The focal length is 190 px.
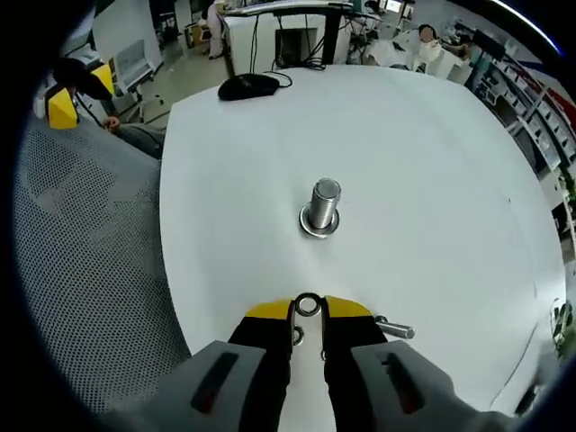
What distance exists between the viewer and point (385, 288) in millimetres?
162

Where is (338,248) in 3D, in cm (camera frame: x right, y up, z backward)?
(3.7, -3.2, -17.8)

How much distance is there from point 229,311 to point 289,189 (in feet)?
0.457

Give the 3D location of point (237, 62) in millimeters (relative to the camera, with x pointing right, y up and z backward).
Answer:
(-653, 1588, -1421)

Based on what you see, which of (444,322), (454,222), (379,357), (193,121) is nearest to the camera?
(379,357)

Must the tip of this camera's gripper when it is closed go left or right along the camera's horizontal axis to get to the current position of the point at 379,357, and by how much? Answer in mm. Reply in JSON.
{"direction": "right", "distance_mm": 17}

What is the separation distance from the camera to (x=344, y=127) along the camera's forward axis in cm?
25.1

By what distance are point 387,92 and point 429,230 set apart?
0.314 m

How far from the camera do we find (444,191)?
0.696 feet

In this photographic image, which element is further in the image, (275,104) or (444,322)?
(275,104)

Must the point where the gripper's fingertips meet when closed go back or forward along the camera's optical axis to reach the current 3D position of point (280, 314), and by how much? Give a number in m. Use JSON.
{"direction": "back", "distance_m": 0.044}

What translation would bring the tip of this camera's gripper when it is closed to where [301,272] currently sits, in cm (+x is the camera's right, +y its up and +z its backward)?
(-1.0, 0.3, -4.1)

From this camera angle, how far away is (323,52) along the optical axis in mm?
509

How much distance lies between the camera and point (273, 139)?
0.236m

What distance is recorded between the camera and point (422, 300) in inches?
6.09

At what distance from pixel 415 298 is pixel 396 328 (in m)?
0.067

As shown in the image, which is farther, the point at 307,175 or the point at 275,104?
the point at 275,104

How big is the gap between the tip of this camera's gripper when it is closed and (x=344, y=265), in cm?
5.4

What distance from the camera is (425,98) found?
0.332 m

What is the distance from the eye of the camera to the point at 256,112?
0.262 metres

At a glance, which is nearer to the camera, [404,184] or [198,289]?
[198,289]

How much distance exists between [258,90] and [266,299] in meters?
0.318

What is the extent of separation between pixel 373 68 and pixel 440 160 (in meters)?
0.344

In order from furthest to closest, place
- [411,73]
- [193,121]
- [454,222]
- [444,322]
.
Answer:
[411,73] → [193,121] → [454,222] → [444,322]

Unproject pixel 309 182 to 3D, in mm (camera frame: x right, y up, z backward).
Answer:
(10, 37, -208)

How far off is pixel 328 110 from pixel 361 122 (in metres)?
0.057

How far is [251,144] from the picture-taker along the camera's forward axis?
232 mm
